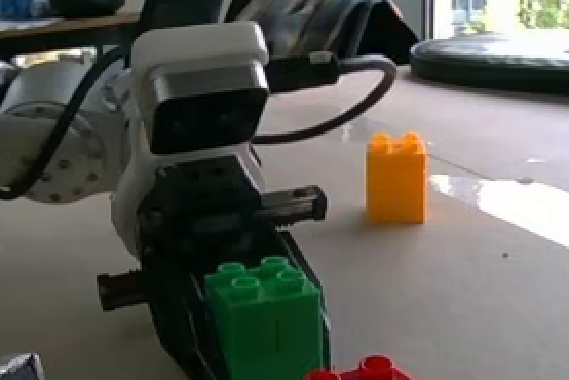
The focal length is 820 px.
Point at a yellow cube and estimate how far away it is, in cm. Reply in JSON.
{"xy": [397, 161], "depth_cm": 41.3}
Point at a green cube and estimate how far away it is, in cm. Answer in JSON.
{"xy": [270, 305], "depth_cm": 25.4}
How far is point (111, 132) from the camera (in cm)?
36.9
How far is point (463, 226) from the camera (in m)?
0.42
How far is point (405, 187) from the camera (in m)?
0.42
